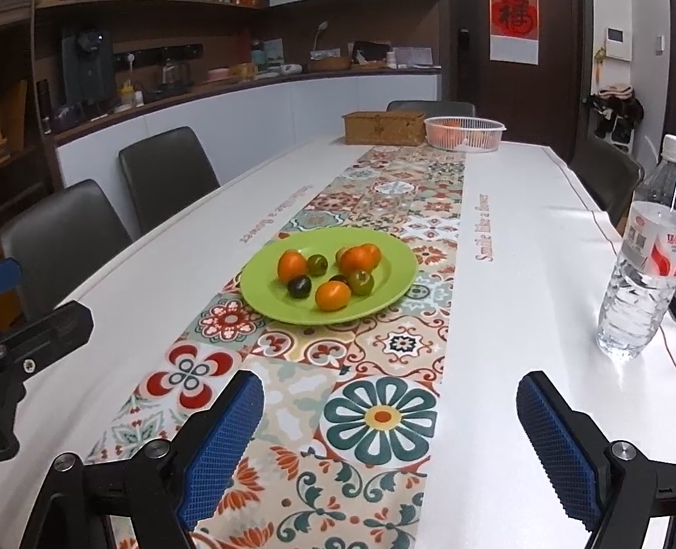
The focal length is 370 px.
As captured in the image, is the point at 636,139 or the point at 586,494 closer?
the point at 586,494

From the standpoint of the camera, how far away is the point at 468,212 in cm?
59.9

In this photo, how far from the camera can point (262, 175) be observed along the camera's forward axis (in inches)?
35.97

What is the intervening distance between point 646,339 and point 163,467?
0.378 meters

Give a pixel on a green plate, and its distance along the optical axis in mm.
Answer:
(267,302), 402 mm

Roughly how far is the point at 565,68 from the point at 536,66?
8.00 inches

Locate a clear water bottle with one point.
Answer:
(649, 254)

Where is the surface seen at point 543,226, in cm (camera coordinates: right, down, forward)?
(33.8, -8.1, 53.4)

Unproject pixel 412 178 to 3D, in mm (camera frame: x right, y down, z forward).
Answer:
(163, -213, 778)

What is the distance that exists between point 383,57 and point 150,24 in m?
1.369

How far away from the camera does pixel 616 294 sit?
26.3 centimetres

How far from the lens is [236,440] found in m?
0.094

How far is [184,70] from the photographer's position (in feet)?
5.021

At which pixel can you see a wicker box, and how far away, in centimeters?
[383,127], 107.1 centimeters

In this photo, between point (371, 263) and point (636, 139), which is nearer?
point (371, 263)

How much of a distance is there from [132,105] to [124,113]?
0.416m

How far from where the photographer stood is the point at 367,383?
0.306 metres

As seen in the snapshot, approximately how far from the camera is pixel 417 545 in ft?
0.593

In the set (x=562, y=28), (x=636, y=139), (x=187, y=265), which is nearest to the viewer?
(x=187, y=265)

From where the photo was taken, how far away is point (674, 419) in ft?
0.655
